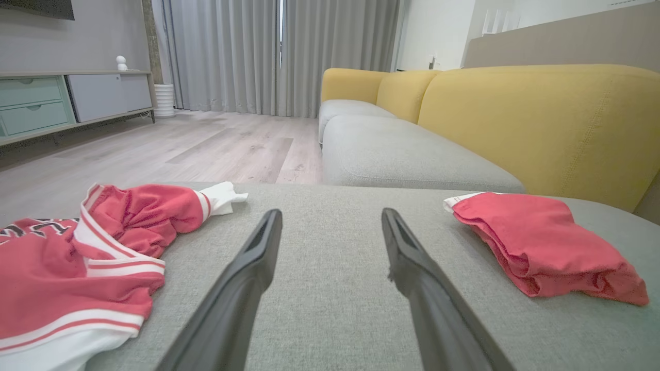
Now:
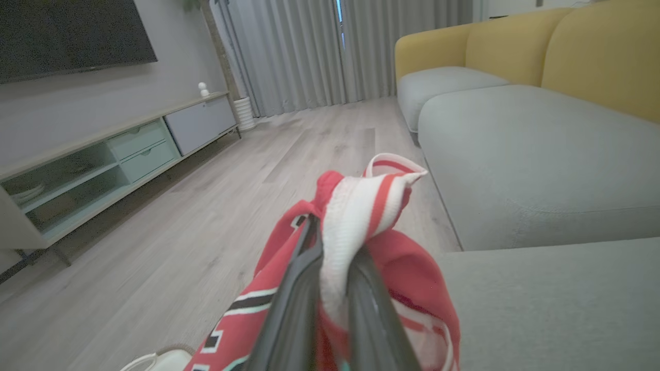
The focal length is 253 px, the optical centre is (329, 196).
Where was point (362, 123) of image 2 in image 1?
[283, 133]
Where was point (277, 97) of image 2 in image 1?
[206, 93]
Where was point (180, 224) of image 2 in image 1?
[57, 185]
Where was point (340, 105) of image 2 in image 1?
[268, 116]
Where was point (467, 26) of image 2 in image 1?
[382, 74]
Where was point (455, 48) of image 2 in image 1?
[369, 88]
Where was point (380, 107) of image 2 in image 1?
[303, 125]
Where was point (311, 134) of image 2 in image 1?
[231, 132]
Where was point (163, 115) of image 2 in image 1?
[65, 74]
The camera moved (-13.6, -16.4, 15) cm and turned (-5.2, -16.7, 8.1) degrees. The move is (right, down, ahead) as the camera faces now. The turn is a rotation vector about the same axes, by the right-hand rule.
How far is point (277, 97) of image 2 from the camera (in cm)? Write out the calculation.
Match in image 1: (206, 93)
Lens distortion: small
With the camera's turn undone = (206, 93) rotated by (5.2, 16.7, -8.1) degrees = (271, 89)
Parallax in y = 89 - 97 = -8 px, too small to triangulate
Estimated depth ~ 350.9 cm
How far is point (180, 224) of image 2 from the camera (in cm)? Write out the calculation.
Match in image 1: (57, 185)
Lens distortion: too large to triangulate
Estimated depth ~ 135.0 cm
